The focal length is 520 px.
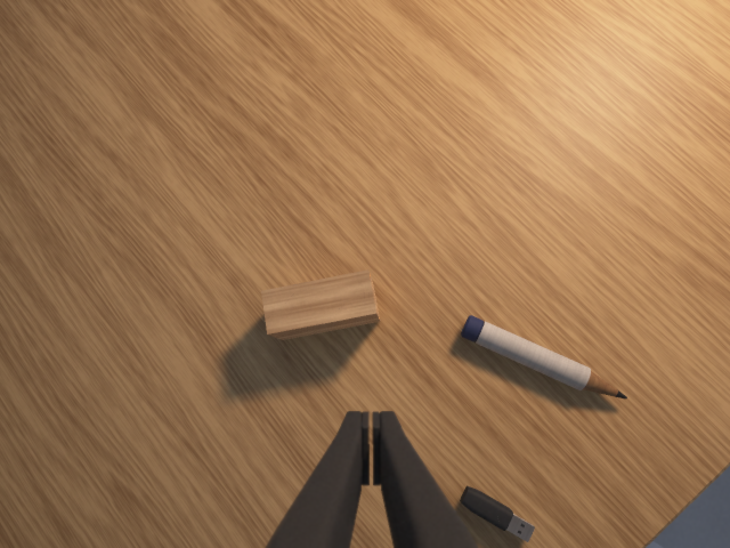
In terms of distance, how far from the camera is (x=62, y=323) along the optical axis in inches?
12.16

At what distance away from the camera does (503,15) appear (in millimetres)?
328

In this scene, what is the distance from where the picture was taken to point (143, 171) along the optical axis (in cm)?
32.6

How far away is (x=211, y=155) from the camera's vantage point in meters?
0.325

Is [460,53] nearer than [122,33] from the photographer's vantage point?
Yes

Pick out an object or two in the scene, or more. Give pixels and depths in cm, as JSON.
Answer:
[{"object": "block", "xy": [321, 305], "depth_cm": 26.4}, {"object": "marker", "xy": [536, 357], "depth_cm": 26.9}, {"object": "plug", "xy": [495, 513], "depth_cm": 25.6}]

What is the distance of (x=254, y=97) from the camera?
331 millimetres

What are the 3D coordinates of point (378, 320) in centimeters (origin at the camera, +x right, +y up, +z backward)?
(0.7, -2.6, -28.6)

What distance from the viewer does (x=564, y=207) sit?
29.8cm

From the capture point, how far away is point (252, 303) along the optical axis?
30.2 centimetres

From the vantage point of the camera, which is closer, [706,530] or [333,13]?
[333,13]

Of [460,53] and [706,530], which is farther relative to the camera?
[706,530]

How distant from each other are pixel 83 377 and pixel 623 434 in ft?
0.991

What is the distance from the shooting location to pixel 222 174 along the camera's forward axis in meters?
0.321

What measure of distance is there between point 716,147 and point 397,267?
194mm

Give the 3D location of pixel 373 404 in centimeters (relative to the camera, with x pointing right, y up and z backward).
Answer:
(0.5, -7.2, -28.4)

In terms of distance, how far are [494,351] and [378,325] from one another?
65 millimetres

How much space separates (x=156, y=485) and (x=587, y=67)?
350 millimetres
